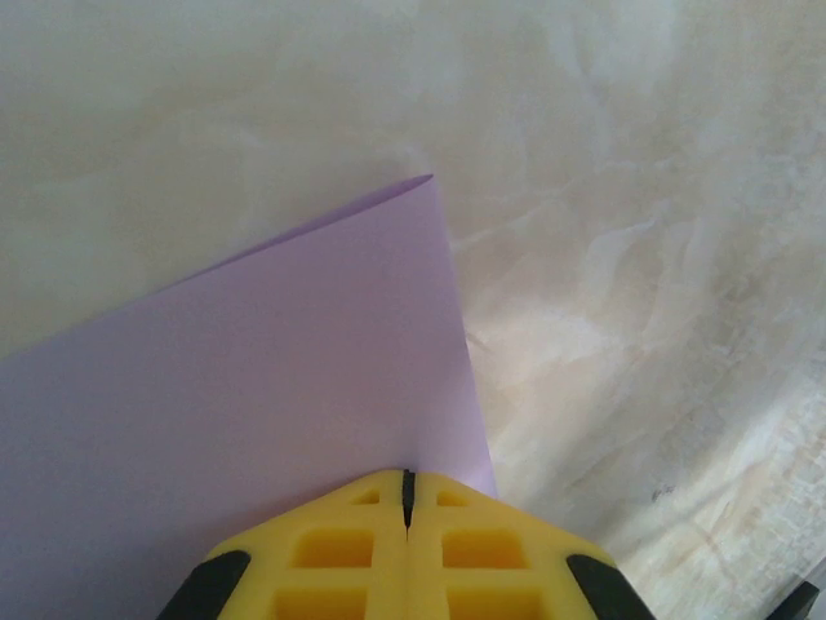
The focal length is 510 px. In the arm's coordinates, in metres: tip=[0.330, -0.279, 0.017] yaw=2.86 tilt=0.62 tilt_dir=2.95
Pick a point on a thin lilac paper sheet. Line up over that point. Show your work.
Thin lilac paper sheet: at (300, 368)
Spot straight below the gripper: (401, 492)
Error right in the image ≈ -0.018 m
Error up in the image ≈ 0.032 m
Image right, in the arm's axes = (cos(yaw), sin(yaw)) = (cos(2.86), sin(2.86)) = (-0.961, 0.278)
Image up, in the arm's axes = (-sin(yaw), cos(yaw)) = (-0.278, -0.961)
Move = error right × image right + error up × image up = -0.018 × (-0.961, 0.278) + 0.032 × (-0.278, -0.961) = (0.008, -0.036) m
Goal = tip + move = (0.330, -0.279) + (0.008, -0.036) = (0.338, -0.315) m
Distance to move = √(0.008² + (-0.036)²) = 0.037 m
Lined up to begin with (within 0.02 m)? 0.037 ≥ 0.02, so no
